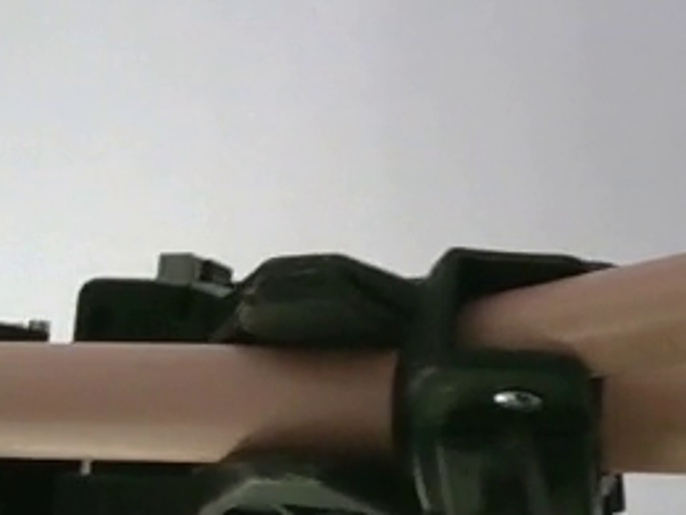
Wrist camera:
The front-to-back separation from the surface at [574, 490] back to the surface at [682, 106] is 592 mm.
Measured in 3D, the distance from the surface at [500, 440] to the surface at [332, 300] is 33 mm.
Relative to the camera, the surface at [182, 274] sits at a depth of 268 mm.
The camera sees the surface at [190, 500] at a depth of 202 mm.
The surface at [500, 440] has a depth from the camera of 147 mm.
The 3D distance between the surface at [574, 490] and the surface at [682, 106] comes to 636 mm.
